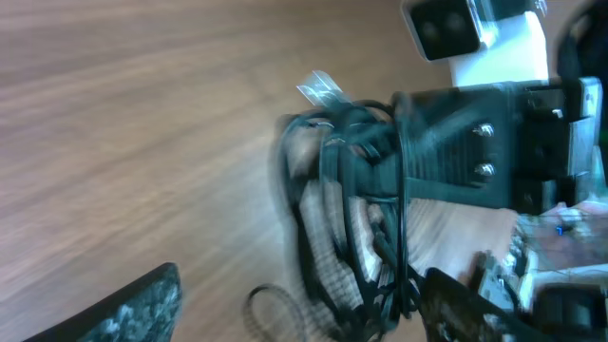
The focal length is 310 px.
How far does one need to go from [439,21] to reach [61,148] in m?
0.303

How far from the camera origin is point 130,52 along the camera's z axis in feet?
1.068

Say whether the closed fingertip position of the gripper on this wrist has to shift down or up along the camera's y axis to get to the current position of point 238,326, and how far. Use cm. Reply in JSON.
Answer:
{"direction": "down", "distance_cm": 10.7}

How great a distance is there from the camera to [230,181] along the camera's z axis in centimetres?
33.0

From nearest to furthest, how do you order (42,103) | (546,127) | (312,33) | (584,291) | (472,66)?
(546,127) → (472,66) → (42,103) → (584,291) → (312,33)

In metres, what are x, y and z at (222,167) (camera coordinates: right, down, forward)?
(-0.088, -0.005, 0.331)

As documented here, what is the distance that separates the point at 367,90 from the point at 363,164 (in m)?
0.414

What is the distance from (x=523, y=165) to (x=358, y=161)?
0.090 meters

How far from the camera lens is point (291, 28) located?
48.3 centimetres

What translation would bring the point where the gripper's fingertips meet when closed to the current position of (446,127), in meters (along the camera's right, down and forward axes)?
(0.071, -0.056, 0.057)

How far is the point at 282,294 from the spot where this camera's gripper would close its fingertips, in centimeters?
23.7

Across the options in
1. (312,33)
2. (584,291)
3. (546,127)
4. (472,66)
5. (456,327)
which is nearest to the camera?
(456,327)

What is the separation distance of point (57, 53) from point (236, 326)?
30.4cm

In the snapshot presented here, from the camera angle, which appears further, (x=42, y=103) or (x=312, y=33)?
(x=312, y=33)

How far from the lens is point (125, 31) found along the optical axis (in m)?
0.331

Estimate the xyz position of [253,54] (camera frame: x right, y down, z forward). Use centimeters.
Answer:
(-7.0, -16.0, 41.9)

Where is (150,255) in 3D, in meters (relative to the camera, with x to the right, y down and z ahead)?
(-0.133, 0.072, 0.264)

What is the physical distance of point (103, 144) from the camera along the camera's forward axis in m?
0.278

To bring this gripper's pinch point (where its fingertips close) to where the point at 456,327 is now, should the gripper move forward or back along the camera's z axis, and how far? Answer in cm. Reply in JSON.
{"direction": "back", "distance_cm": 2.0}

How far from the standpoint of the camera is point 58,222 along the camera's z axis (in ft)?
0.786

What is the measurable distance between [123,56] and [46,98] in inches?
3.37

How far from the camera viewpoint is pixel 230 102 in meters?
0.369

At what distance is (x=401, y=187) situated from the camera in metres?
0.147

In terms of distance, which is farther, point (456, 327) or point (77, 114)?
point (77, 114)

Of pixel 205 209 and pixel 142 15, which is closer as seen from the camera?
pixel 205 209

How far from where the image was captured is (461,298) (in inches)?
2.87

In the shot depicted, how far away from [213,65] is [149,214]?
0.651 ft
